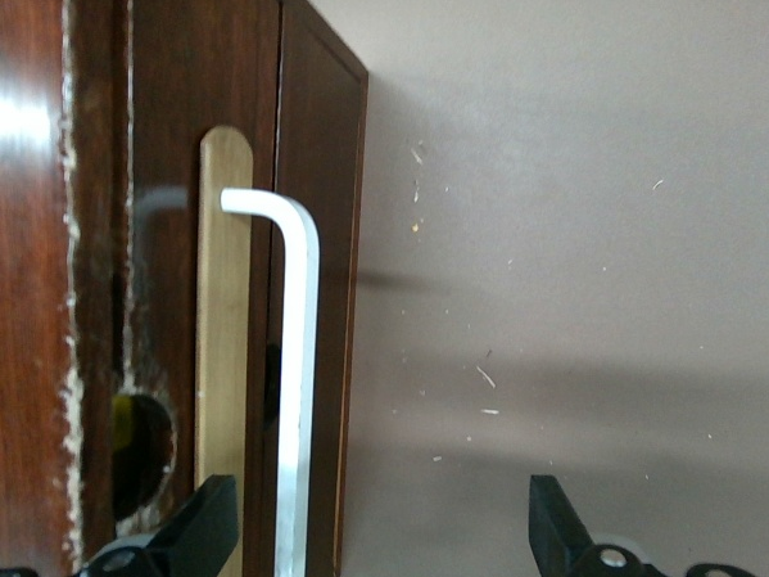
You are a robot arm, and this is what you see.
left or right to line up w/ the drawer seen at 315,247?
Left.
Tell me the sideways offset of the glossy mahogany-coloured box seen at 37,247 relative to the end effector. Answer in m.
Left: 0.081 meters.
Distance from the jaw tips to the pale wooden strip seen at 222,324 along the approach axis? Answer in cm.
1.0 centimeters.
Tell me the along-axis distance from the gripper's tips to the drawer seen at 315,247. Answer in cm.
1.1 centimeters.
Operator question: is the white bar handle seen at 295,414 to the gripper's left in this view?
Yep.
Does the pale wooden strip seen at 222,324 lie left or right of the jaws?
Left.
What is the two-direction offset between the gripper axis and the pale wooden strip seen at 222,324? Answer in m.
Left: 0.055 meters, up: 0.055 meters.
